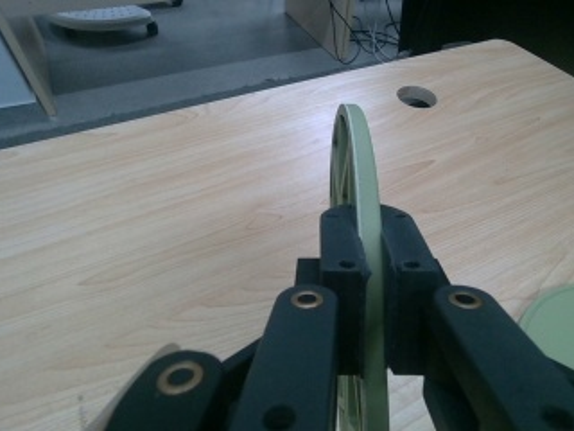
Seen from the camera, the spot at pixel (379, 259) lies at a depth of 9.0 cm.
Seen from the camera, the spot at pixel (85, 24) lies at a depth of 165.8 cm.
Seen from the camera, the spot at pixel (338, 31) lies at a depth of 160.6 cm.
Seen from the camera, the spot at pixel (8, 164) lies at a depth of 37.2 cm.
Seen from the camera, the spot at pixel (494, 106) lies at a depth of 45.3 cm.
